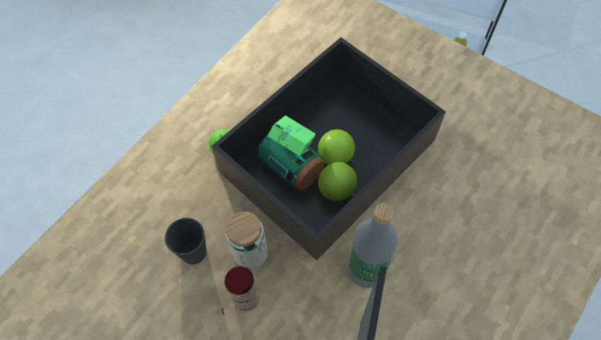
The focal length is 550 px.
Prompt: 460mm — is the bottle at pixel x=373, y=246 closer than that to the camera?
Response: no

Prompt: 2000mm — is the cup at pixel x=186, y=240 closer than that to the camera?
Response: yes

Prompt: 2000mm — is the jar at pixel x=246, y=239 closer than that to the camera?
Response: yes

Prompt: 3000mm — is the box at pixel x=291, y=135 closer than that to the camera?
Response: yes

Prompt: 1700mm — is the point at x=159, y=297 closer than that to the camera?
Response: yes

